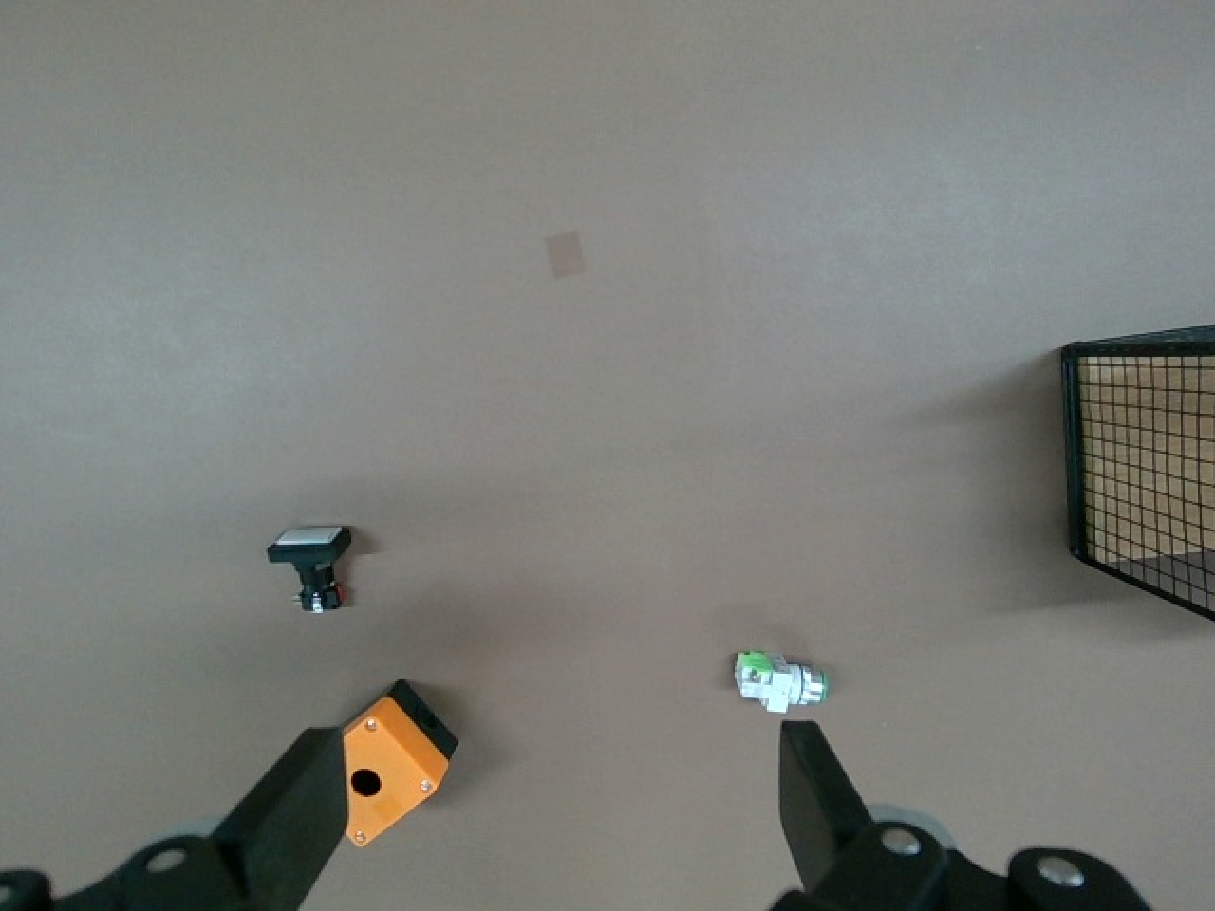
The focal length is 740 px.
From this view, does the green-capped switch appear wider than 2.2 cm? Yes or no?
=> yes
Pretend the robot grabs the green-capped switch and brings it to the white cap at <312, 536>. Does the gripper carry it left or right in the frame?
=> left
For the orange box at <390, 762> to end up at the green-capped switch, does it shift right or left?
=> right
Going by the picture alone, is the white cap at <312, 536> up or down from the orange box at <390, 762>? One word.
=> up
Moving the white cap at <312, 536> toward the green-capped switch: up or down, as seen in the picture?
=> down
